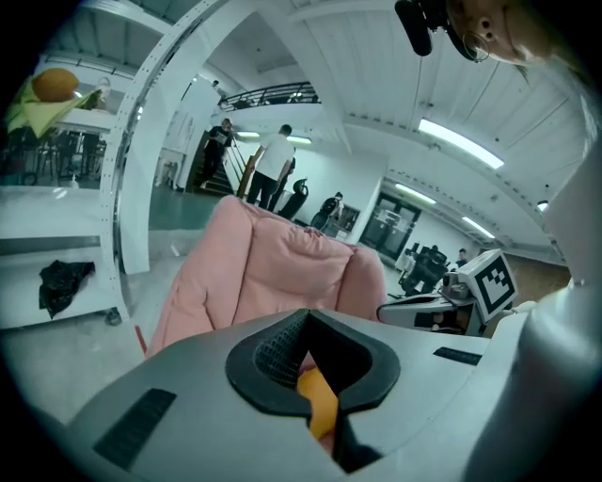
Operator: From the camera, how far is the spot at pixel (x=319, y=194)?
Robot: From the lens, the spot at pixel (x=319, y=194) is about 3.70 metres away.
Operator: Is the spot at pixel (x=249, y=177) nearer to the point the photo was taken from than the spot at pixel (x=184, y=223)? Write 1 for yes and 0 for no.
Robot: 0
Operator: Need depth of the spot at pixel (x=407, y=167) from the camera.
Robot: The spot at pixel (x=407, y=167) is at a depth of 2.90 metres.
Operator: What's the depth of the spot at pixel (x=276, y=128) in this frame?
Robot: Relative to the camera, the spot at pixel (x=276, y=128) sits at a depth of 3.76 metres.
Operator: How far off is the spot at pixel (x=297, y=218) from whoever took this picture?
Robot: From the lens, the spot at pixel (x=297, y=218) is about 3.99 metres away.
